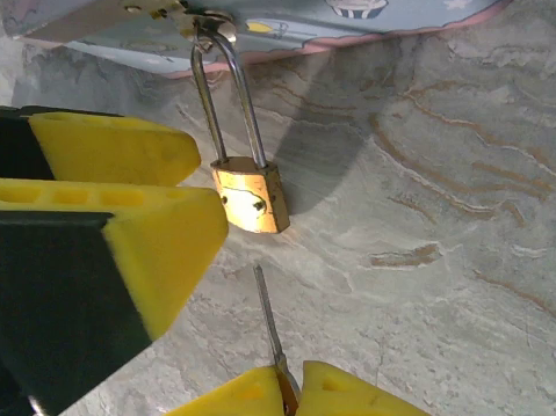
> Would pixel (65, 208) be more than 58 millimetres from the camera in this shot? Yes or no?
Yes
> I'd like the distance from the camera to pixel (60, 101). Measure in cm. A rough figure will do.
31 centimetres.
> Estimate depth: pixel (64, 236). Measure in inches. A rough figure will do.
The camera is 4 inches from pixel (64, 236).
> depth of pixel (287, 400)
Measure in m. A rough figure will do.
0.08 metres or so.
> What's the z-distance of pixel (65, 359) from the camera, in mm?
Its depth is about 107 millimetres.
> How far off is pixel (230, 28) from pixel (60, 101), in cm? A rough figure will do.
approx 21 centimetres
